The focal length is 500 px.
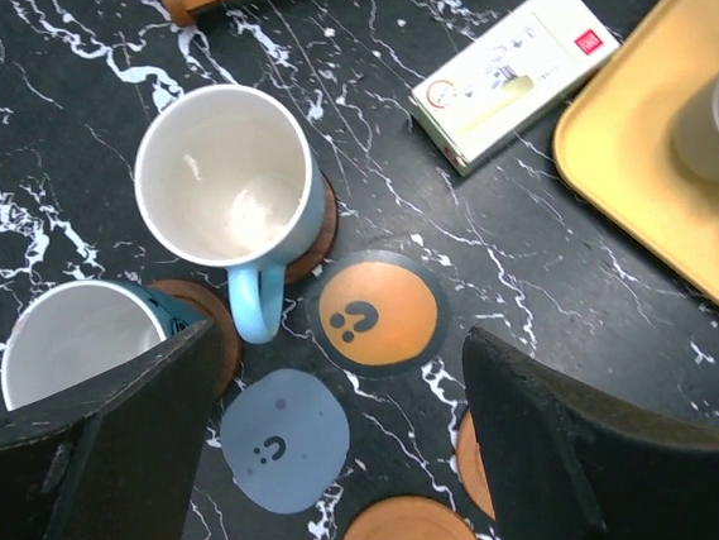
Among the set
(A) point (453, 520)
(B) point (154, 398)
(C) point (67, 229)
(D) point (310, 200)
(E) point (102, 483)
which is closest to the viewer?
(E) point (102, 483)

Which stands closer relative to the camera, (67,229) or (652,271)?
(652,271)

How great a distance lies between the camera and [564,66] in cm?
28.7

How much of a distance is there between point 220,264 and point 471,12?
244 mm

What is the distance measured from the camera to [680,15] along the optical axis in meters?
0.32

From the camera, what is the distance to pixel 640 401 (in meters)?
0.30

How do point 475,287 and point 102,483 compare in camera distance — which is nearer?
point 102,483

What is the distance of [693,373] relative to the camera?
30.2cm

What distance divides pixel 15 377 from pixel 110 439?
0.18 m

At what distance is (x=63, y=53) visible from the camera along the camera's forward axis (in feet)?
1.14

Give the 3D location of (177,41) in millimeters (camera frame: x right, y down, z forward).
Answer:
(-128, -160, 342)

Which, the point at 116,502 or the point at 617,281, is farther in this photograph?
the point at 617,281

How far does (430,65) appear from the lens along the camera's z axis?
328 mm

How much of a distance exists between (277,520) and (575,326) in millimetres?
224

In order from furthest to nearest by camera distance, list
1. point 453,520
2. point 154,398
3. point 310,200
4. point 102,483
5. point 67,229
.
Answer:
point 67,229 > point 453,520 > point 310,200 > point 154,398 > point 102,483

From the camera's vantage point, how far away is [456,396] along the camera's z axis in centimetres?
31.1

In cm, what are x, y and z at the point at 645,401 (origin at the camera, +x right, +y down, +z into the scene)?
(17.3, 8.0, 30.3)

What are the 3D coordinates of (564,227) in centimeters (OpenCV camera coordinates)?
(12.8, -2.7, 31.4)

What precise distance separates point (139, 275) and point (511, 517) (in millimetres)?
293

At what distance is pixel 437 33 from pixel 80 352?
11.59 inches

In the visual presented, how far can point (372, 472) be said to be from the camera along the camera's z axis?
1.019 feet

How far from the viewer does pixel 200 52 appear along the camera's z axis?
0.34 metres

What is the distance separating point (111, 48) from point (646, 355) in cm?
41.1
